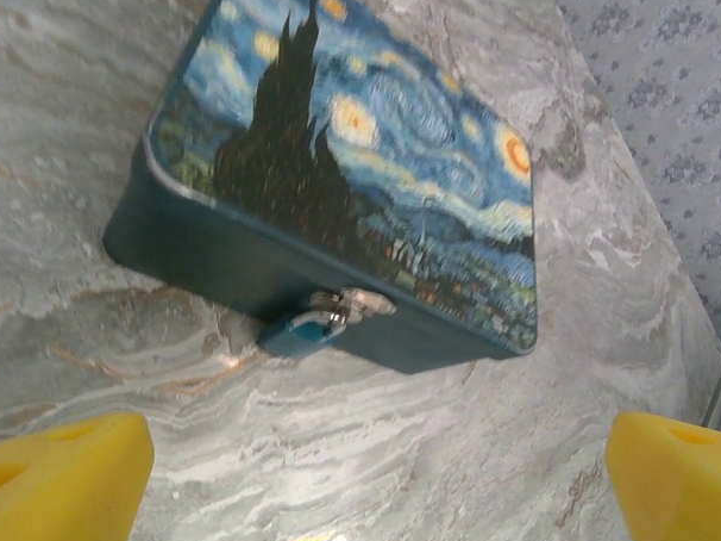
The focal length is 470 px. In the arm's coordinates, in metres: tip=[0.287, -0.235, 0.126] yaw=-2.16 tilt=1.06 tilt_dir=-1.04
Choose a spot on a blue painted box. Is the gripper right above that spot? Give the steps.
Blue painted box: pixel (311, 159)
Where the gripper would land: (194, 464)
Gap right in the image ≈ -0.001 m
Gap up in the image ≈ 0.092 m
Image right, in the arm's axes = (cos(yaw), sin(yaw)) = (cos(-2.16), sin(-2.16)) = (-0.556, -0.831)
Image up, in the arm's axes = (-sin(yaw), cos(yaw)) = (0.831, -0.556)
Move = gap right · image right + gap up · image up = -0.001 · (-0.556, -0.831) + 0.092 · (0.831, -0.556) = (0.077, -0.050) m
New position = tip + move = (0.287, -0.235) + (0.077, -0.050) = (0.364, -0.285) m
Distance to move = √(0.077² + (-0.050)²) = 0.092 m
Lined up (within 0.02 m)? 0.092 ≥ 0.02, so no
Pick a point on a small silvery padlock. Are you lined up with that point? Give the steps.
Small silvery padlock: pixel (300, 335)
Where the gripper would land: (194, 464)
Gap right in the image ≈ 0.026 m
Gap up in the image ≈ 0.047 m
Image right, in the arm's axes = (cos(yaw), sin(yaw)) = (cos(-2.16), sin(-2.16)) = (-0.556, -0.831)
Image up, in the arm's axes = (-sin(yaw), cos(yaw)) = (0.831, -0.556)
Move = gap right · image right + gap up · image up = 0.026 · (-0.556, -0.831) + 0.047 · (0.831, -0.556) = (0.025, -0.048) m
New position = tip + move = (0.287, -0.235) + (0.025, -0.048) = (0.312, -0.283) m
Distance to move = √(0.025² + (-0.048)²) = 0.054 m
Lined up (within 0.02 m)? 0.054 ≥ 0.02, so no
